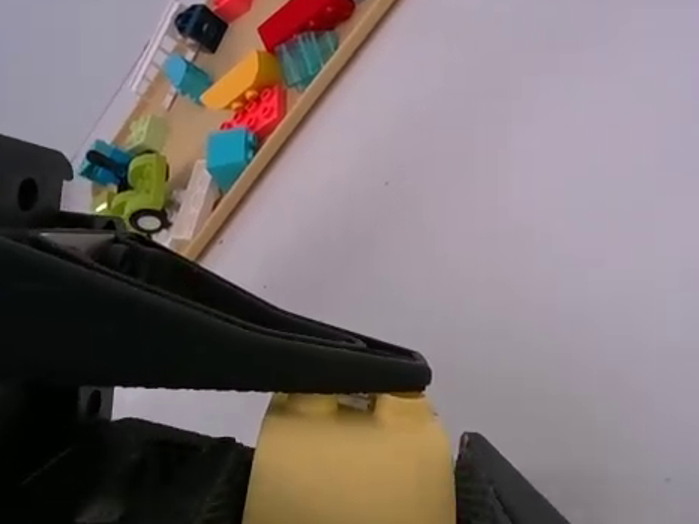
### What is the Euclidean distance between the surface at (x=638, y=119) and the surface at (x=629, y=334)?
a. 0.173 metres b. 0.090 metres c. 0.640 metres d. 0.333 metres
b

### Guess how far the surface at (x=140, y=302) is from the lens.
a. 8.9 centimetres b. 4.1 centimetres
a

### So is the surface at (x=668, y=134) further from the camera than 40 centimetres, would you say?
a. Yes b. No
b

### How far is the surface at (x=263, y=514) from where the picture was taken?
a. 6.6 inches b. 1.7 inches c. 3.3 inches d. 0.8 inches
c

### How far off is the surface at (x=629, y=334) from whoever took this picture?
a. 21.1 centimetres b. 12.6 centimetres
a

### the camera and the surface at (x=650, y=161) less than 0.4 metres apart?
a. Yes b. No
a

